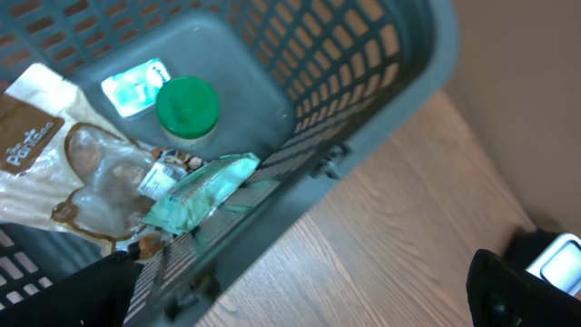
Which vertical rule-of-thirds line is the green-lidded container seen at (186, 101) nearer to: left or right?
left
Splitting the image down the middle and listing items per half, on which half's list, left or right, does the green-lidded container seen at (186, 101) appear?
left
